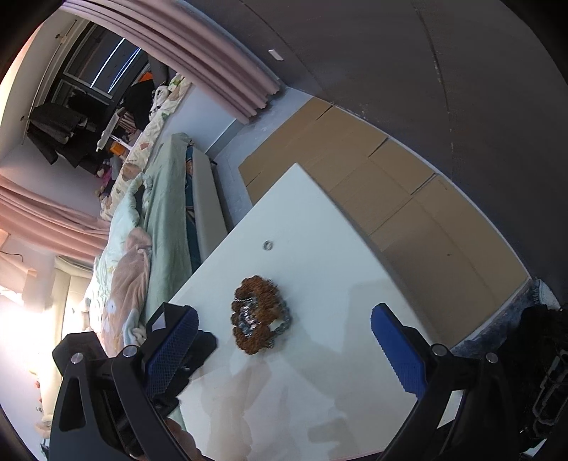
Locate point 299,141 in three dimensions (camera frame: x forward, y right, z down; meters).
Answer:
(1.074, 0.081, -0.540)

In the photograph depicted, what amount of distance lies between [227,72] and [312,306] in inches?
60.70

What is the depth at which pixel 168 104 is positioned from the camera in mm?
1219

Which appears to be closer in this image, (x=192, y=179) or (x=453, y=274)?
(x=453, y=274)

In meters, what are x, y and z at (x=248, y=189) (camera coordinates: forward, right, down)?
(1.202, -0.198, -0.299)

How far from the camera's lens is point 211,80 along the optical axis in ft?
3.622

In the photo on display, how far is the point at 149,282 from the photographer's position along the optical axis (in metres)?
0.593

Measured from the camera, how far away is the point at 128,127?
1.695 meters

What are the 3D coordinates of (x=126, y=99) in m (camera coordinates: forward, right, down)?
(1.254, -1.420, -1.297)

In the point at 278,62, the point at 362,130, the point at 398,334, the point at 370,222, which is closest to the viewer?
the point at 398,334

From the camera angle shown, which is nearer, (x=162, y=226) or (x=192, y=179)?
(x=162, y=226)

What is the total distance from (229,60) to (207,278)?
1.505 m

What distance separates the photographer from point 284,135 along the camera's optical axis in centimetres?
117.2

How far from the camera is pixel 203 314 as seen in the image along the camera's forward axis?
0.350 m

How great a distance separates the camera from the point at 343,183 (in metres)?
0.808

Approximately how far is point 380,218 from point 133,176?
6.128 ft

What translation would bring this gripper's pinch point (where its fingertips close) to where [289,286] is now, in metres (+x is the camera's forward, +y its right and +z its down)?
(0.126, 0.006, 0.015)

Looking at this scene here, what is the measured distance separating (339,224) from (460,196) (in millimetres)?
565

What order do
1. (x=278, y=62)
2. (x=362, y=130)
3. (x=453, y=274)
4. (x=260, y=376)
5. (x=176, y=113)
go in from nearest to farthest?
(x=260, y=376) → (x=453, y=274) → (x=362, y=130) → (x=278, y=62) → (x=176, y=113)

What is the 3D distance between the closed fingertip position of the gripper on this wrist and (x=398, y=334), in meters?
0.069

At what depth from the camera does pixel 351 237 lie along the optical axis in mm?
221

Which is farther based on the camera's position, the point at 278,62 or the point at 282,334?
the point at 278,62

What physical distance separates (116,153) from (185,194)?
3.962ft

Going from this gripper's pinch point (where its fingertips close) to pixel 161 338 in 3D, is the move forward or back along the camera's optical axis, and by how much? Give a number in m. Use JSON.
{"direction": "back", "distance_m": 0.051}

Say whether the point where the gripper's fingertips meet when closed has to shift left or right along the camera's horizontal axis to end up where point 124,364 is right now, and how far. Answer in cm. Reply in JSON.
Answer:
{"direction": "left", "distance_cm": 6.1}

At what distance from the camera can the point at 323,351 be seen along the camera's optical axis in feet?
0.661

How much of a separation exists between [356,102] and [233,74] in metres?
0.935
